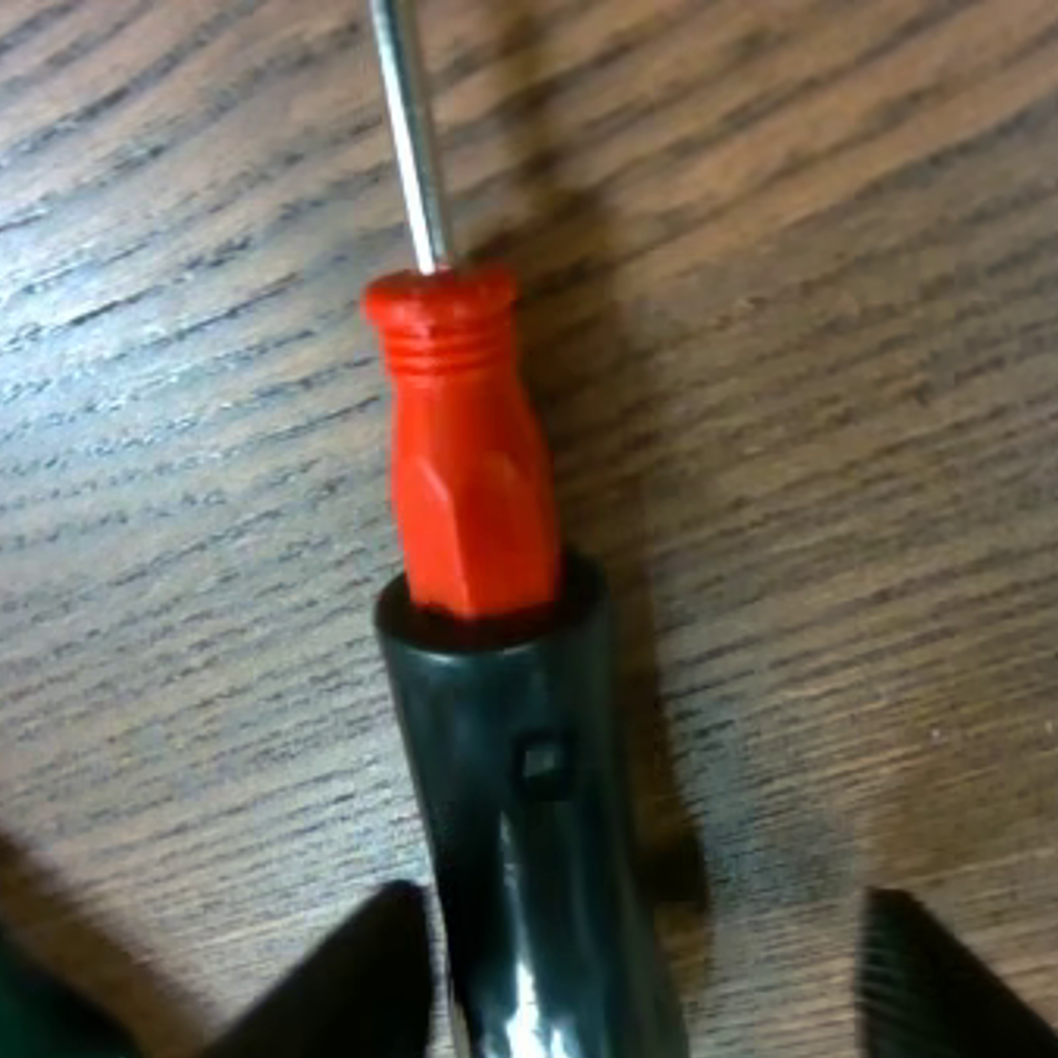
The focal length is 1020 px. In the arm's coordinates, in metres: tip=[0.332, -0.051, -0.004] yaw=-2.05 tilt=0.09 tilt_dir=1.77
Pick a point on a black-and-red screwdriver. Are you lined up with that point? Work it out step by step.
Black-and-red screwdriver: at (499, 611)
Where the gripper would land: (642, 932)
Offset right in the picture ≈ -0.010 m
Offset up in the picture ≈ 0.037 m
Picture right, in the arm's axes = (cos(yaw), sin(yaw)) = (cos(-2.05), sin(-2.05)) = (-0.461, -0.887)
Picture up, in the arm's axes = (-sin(yaw), cos(yaw)) = (0.887, -0.461)
Move = offset right × picture right + offset up × picture up = -0.010 × (-0.461, -0.887) + 0.037 × (0.887, -0.461) = (0.037, -0.008) m
Target = tip + move = (0.332, -0.051) + (0.037, -0.008) = (0.369, -0.059) m
Length of the move = √(0.037² + (-0.008)²) = 0.038 m
Lined up (within 0.02 m)? 0.038 ≥ 0.02, so no
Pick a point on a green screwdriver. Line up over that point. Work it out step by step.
Green screwdriver: at (4, 1053)
Where the gripper would land: (642, 932)
Offset right in the picture ≈ -0.070 m
Offset up in the picture ≈ -0.025 m
Picture right, in the arm's axes = (cos(yaw), sin(yaw)) = (cos(-2.05), sin(-2.05)) = (-0.461, -0.887)
Picture up, in the arm's axes = (-sin(yaw), cos(yaw)) = (0.887, -0.461)
Move = offset right × picture right + offset up × picture up = -0.070 × (-0.461, -0.887) + (-0.025) × (0.887, -0.461) = (0.010, 0.074) m
Target = tip + move = (0.332, -0.051) + (0.010, 0.074) = (0.342, 0.023) m
Length of the move = √(0.010² + 0.074²) = 0.075 m
Lined up to begin with (within 0.02 m)? 0.075 ≥ 0.02, so no
